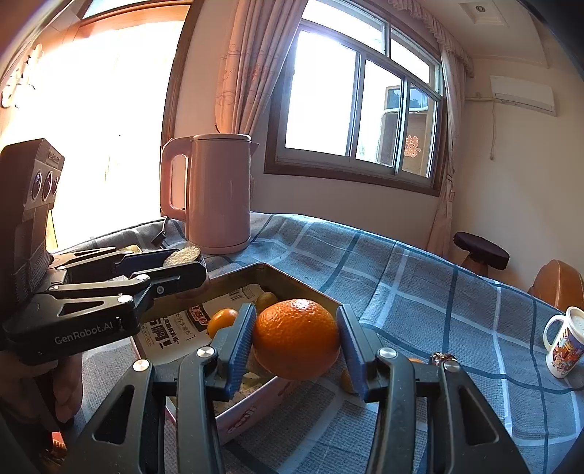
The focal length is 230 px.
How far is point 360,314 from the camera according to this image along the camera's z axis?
11.65 inches

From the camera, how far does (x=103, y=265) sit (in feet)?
0.42

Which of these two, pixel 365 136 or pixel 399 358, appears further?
pixel 365 136

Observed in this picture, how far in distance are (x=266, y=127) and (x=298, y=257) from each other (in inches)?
36.22

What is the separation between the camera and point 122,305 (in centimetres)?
7.8

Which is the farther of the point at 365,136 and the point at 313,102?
the point at 365,136

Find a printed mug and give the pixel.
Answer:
(563, 346)

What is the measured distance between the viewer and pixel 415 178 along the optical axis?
1779 millimetres

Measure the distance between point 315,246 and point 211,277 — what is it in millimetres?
203

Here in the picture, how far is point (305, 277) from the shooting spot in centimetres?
37.3

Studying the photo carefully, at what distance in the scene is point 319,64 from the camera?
1055 millimetres

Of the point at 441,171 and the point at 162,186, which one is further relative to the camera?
the point at 441,171

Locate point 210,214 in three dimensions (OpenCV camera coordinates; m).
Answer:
(-0.159, -0.069, 0.400)

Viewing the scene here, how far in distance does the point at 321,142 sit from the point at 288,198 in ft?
1.46

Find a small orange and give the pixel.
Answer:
[346,379]

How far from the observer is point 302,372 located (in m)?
0.10

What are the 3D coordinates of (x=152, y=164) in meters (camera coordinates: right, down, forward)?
(-0.711, -0.434, 0.895)

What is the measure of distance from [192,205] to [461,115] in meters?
2.78

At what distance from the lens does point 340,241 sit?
1.414 feet

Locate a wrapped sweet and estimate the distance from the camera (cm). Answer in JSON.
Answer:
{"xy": [440, 357], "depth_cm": 18.9}
